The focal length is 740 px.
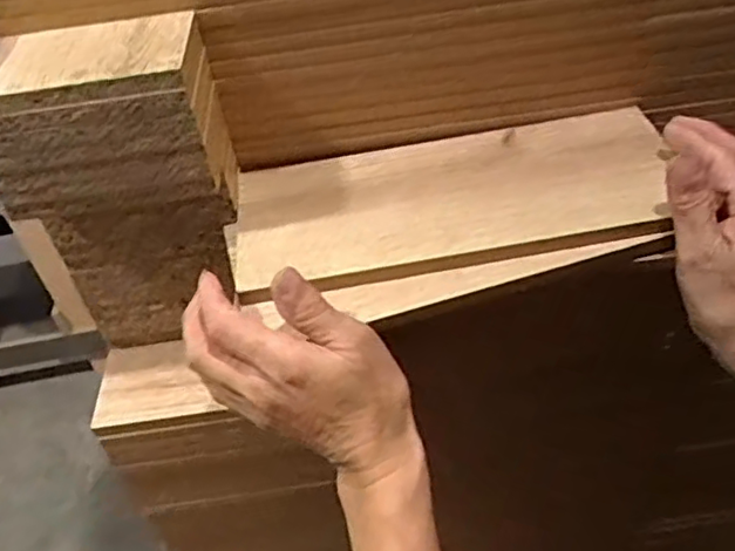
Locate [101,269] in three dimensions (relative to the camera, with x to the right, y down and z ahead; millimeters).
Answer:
(-195, -5, 545)

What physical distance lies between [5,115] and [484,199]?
296 mm

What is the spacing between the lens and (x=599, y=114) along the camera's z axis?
21.88 inches

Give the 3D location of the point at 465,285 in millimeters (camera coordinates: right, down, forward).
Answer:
(61, 6, 452)

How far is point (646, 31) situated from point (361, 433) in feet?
1.134

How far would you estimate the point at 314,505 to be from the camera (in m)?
0.662

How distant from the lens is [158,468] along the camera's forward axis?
0.583 meters

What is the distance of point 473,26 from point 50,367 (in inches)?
84.36

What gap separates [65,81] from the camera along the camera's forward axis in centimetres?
41.8

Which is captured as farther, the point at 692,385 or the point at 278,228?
the point at 692,385

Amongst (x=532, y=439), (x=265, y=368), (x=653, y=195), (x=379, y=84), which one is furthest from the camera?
(x=532, y=439)

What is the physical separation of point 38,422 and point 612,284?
2.148 m

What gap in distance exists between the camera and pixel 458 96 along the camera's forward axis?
54.4cm

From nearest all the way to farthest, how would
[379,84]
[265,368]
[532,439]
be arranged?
1. [265,368]
2. [379,84]
3. [532,439]

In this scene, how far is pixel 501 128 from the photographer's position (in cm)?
56.2

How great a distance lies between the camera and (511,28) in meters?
0.514

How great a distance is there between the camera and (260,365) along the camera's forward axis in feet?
1.328

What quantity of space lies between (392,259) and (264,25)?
185 millimetres

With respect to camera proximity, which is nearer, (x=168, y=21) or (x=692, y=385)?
(x=168, y=21)

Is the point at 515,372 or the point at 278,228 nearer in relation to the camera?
the point at 278,228

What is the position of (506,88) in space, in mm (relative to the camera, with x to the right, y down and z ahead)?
(103, -139, 544)

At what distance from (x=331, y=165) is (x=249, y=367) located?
192mm

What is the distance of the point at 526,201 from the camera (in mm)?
483
